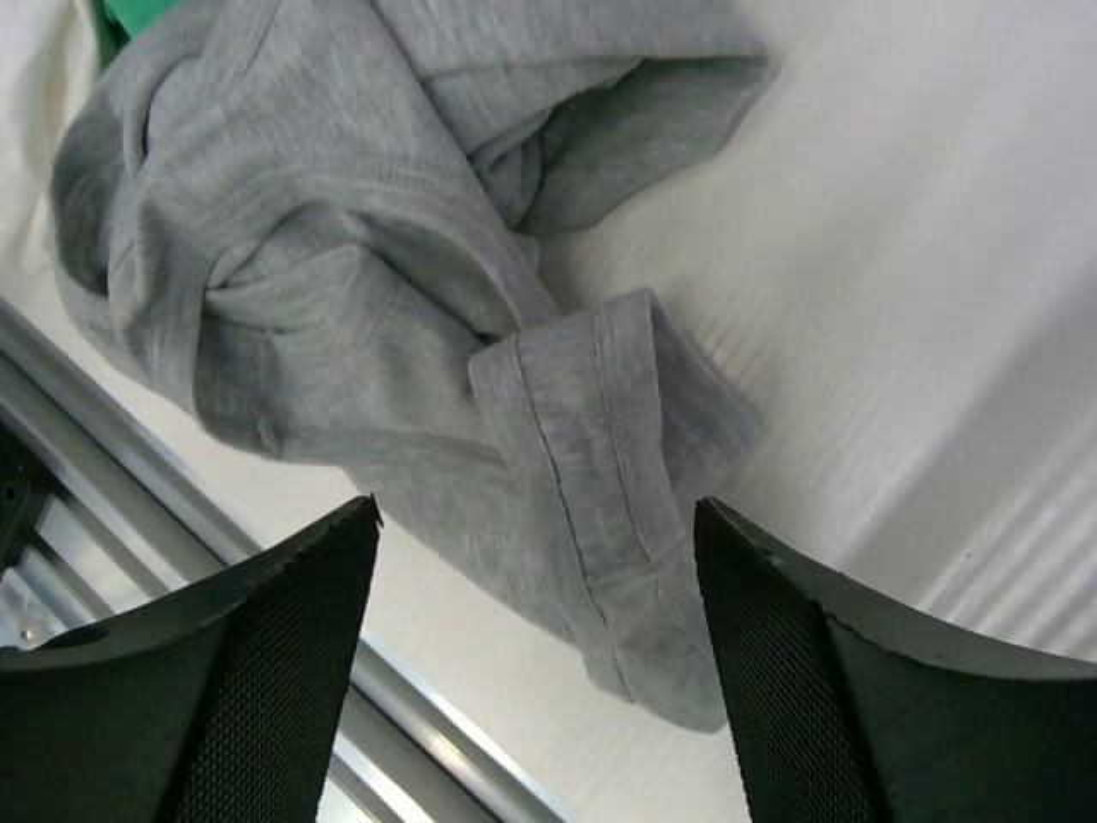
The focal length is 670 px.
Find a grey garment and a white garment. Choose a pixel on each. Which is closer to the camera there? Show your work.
Grey garment: at (302, 189), depth ≈ 17.9 cm
White garment: at (47, 35), depth ≈ 23.9 cm
Comparison: 17.9 < 23.9
Closer: grey garment
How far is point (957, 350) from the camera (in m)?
0.184
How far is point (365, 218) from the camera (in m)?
0.185
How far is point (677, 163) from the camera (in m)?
0.203
